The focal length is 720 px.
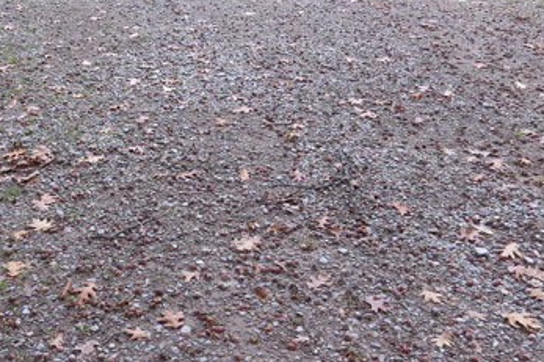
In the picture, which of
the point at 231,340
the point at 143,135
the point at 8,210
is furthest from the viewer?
the point at 143,135

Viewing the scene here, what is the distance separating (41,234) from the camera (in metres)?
4.15

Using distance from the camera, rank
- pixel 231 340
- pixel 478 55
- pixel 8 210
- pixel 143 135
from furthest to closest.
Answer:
pixel 478 55, pixel 143 135, pixel 8 210, pixel 231 340

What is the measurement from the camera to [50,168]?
15.9 feet

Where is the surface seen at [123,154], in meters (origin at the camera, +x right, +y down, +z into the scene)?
(-1.07, -0.19, 5.08)

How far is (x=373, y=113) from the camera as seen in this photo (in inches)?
233

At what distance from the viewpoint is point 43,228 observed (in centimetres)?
419

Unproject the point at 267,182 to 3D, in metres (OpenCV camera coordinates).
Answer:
(-0.04, 0.01, 4.79)

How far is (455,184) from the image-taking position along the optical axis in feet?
16.0

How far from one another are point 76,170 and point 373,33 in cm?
435

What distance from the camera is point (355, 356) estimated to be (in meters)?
3.34

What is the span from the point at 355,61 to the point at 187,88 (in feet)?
5.91

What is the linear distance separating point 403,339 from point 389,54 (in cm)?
445

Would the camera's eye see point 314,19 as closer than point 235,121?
No

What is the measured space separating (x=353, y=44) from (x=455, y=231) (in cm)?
372

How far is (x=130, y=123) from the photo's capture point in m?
5.57

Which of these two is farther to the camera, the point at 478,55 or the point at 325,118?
the point at 478,55

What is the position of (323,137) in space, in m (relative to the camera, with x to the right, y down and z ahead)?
(0.38, -0.33, 5.47)

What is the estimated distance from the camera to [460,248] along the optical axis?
4199mm

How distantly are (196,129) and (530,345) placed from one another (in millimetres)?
2924

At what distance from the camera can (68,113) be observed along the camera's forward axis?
5.68 meters

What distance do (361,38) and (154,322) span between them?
5165 mm

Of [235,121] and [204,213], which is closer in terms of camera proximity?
[204,213]
